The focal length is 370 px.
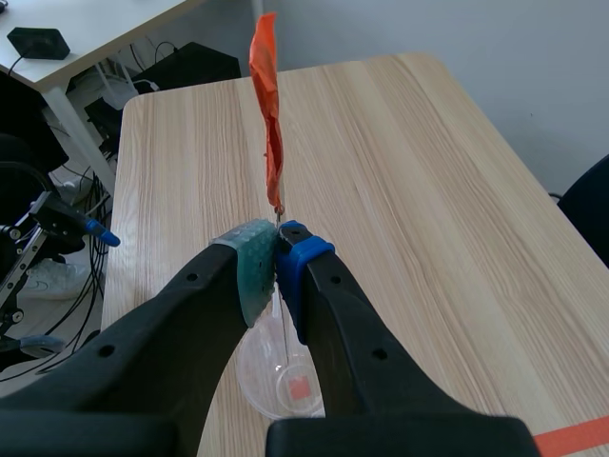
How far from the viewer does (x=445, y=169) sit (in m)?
0.547

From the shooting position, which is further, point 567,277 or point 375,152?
point 375,152

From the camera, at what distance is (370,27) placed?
1052 mm

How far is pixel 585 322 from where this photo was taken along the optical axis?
404 mm

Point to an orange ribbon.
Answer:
(269, 114)

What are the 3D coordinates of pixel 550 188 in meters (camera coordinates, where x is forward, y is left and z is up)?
(1.008, -0.657, 0.103)

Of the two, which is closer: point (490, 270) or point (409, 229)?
point (490, 270)

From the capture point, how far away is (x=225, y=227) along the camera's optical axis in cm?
50.4

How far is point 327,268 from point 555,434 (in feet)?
1.248

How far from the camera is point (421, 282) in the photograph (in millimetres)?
442

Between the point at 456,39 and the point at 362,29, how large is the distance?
28.8 centimetres

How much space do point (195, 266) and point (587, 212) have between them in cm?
64.4

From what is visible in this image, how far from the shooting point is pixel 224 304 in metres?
0.095

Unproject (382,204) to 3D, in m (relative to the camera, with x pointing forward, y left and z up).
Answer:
(0.514, -0.098, 0.031)

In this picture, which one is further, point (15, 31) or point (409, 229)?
point (15, 31)

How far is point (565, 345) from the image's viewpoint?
391 millimetres

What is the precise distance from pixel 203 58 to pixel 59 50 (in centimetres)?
53.8

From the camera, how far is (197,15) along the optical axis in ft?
4.273
